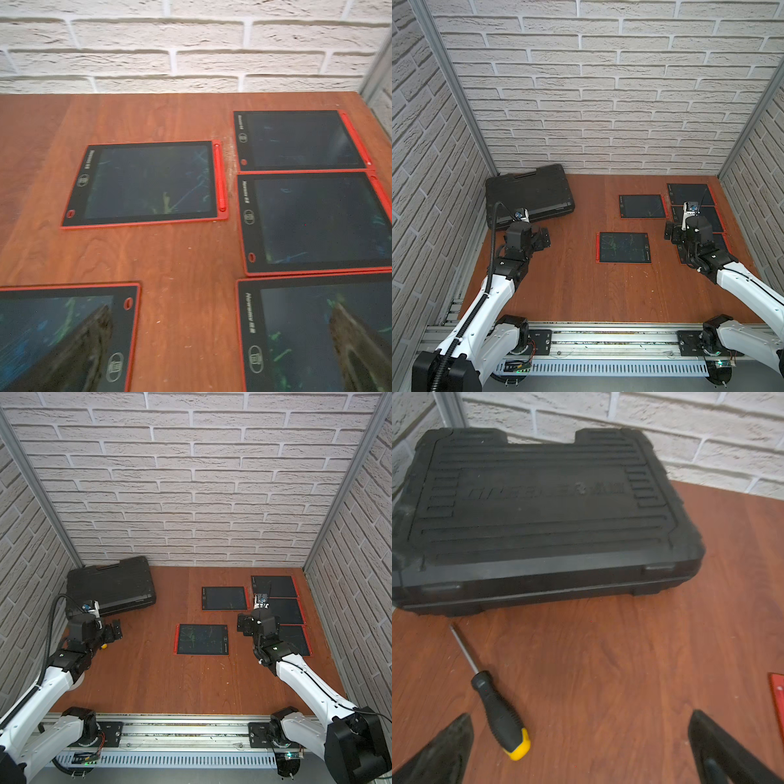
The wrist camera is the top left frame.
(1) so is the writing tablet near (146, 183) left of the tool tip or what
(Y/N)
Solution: Y
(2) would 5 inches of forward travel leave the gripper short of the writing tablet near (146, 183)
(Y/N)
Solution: Y
